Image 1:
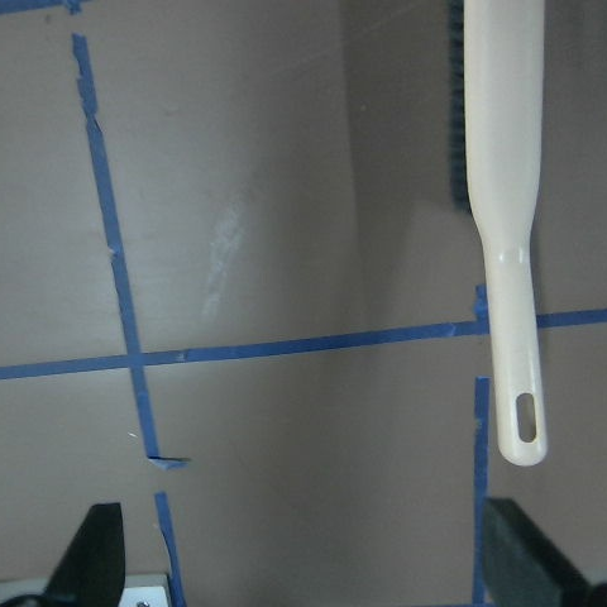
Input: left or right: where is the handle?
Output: right
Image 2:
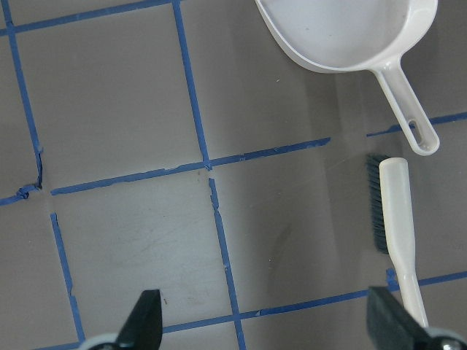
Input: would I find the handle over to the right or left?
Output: right
